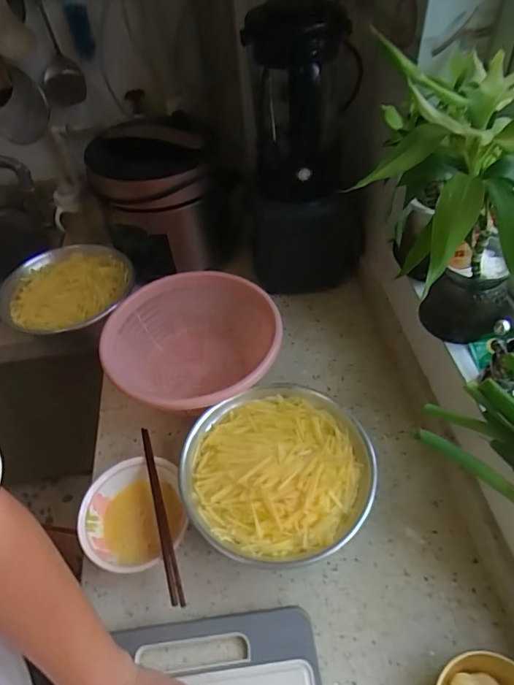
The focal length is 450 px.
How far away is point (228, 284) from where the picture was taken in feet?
2.612

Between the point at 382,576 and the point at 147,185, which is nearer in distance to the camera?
the point at 382,576

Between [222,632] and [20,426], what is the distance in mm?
879

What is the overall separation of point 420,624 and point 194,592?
27.8 cm

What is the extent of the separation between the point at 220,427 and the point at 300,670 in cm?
30.4

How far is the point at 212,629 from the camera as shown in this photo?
1.753 feet

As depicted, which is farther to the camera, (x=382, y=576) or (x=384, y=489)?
(x=384, y=489)

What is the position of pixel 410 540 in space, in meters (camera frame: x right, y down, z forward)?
(0.206, 0.265, 0.606)

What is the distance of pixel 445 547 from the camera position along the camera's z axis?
1.961 ft

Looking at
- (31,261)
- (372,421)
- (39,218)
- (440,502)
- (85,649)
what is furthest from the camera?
(39,218)

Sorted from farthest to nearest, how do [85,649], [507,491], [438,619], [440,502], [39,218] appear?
[39,218]
[440,502]
[438,619]
[507,491]
[85,649]

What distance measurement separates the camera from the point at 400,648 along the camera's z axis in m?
0.528

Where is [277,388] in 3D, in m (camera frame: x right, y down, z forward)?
(0.031, 0.070, 0.689)

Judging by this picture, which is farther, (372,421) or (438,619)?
(372,421)

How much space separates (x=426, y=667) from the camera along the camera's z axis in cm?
51.6

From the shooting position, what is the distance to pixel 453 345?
25.18 inches

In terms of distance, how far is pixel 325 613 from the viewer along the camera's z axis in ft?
1.820

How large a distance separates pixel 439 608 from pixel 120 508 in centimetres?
42.8

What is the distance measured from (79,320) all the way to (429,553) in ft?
2.206

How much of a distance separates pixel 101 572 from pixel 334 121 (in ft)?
2.630

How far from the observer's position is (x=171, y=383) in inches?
31.85

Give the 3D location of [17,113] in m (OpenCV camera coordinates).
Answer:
(-0.513, -0.489, 0.966)

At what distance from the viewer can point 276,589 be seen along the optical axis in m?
0.577
